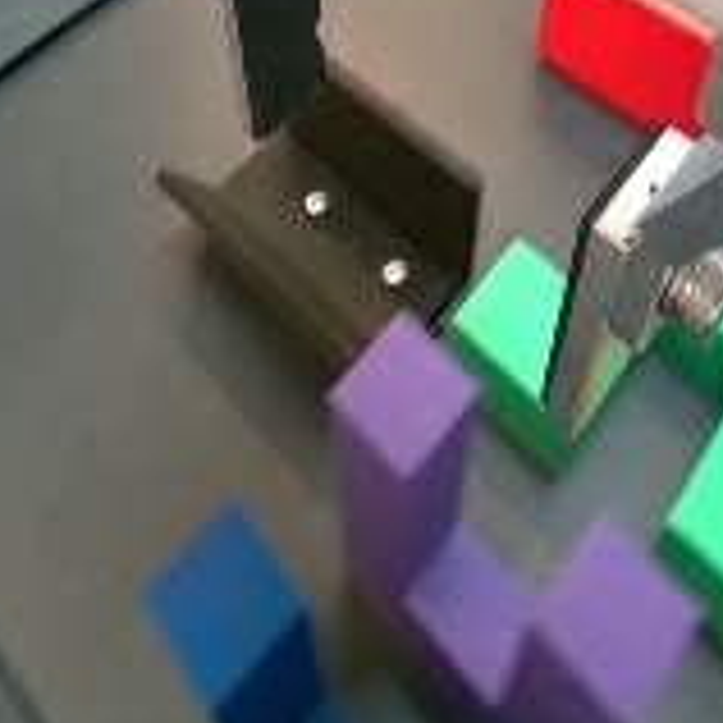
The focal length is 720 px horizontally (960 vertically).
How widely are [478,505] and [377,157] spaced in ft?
0.434

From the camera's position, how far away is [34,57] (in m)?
0.426

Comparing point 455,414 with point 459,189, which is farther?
point 459,189

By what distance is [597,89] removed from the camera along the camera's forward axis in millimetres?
390

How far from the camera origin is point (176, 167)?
15.04 inches

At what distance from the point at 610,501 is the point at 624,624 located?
128 millimetres

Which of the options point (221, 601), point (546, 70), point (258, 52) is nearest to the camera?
point (258, 52)

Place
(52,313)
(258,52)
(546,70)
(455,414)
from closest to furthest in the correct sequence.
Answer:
(258,52)
(455,414)
(52,313)
(546,70)

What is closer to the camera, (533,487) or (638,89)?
(533,487)

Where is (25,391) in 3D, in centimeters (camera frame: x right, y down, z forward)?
(-15.2, 1.0, 32.6)

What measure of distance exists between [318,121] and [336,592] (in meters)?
0.178

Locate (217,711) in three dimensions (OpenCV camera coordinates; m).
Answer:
(-0.034, 0.062, 0.167)

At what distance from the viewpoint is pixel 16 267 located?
35.7 cm

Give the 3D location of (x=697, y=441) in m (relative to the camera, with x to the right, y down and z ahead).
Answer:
(0.145, 0.026, 0.303)

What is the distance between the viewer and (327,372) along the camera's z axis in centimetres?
32.4

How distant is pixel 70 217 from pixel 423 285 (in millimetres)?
184

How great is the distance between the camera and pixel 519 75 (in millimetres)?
404

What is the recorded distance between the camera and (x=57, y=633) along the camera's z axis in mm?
277

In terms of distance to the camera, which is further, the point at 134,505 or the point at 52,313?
the point at 52,313

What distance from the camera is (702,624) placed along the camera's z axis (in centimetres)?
27.0

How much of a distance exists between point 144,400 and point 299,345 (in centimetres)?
7.2

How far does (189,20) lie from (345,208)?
158 millimetres

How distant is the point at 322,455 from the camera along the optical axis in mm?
306
